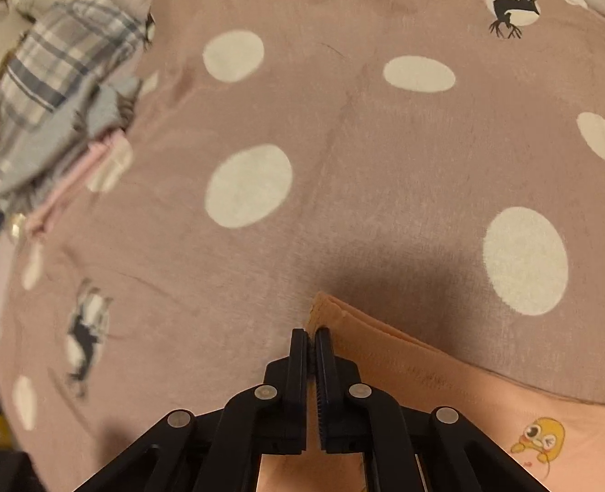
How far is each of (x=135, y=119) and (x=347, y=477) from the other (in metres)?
0.39

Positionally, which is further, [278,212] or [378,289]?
[278,212]

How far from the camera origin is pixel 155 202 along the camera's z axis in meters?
0.21

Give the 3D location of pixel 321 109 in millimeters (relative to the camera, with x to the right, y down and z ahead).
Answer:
(14, -110, 207)

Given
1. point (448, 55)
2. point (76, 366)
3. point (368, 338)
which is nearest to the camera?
point (368, 338)

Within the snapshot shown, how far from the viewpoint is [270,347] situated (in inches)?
5.59

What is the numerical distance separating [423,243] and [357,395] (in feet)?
0.33

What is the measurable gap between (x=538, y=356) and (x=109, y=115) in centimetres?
45.3

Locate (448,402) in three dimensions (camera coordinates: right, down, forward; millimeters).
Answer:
(70, 74, 106)

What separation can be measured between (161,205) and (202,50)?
0.19 m

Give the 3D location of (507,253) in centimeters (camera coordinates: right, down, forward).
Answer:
(11.8, 0.2, 13.1)

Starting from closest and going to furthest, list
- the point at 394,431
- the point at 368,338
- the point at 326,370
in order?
the point at 394,431, the point at 326,370, the point at 368,338

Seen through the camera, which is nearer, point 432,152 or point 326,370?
point 326,370

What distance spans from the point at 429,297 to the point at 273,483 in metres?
0.13

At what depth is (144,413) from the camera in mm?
140

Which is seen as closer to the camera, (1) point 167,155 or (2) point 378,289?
(2) point 378,289

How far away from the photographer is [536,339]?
10.7 cm

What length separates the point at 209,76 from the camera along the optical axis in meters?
0.25

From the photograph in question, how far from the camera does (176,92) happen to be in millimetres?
257

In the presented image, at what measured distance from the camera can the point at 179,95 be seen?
0.26 metres

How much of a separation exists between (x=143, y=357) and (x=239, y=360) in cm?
7.5

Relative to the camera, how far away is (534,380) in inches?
3.82

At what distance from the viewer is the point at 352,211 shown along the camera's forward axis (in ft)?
0.54
